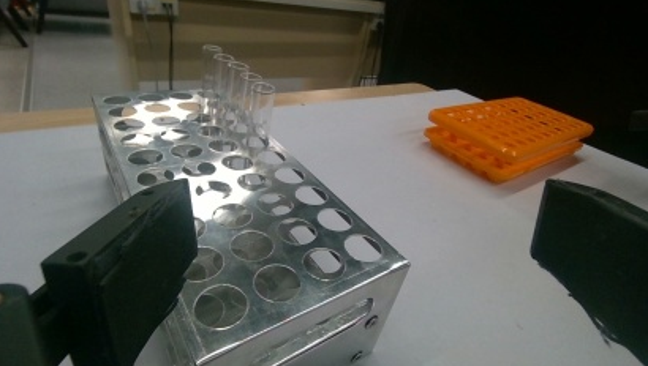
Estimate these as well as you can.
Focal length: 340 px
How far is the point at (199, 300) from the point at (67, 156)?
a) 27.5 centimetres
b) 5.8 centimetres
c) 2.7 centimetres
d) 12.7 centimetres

a

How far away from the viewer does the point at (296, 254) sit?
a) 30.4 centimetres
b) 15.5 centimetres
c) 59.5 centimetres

b

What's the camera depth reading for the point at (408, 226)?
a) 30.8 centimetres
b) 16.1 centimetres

a

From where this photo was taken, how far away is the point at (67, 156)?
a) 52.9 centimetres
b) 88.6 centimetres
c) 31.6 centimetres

c

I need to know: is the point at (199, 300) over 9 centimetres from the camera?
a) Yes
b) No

a

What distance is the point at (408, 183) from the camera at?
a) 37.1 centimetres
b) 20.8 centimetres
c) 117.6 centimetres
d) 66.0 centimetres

a

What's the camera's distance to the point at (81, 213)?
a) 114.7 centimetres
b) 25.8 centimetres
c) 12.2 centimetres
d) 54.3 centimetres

b

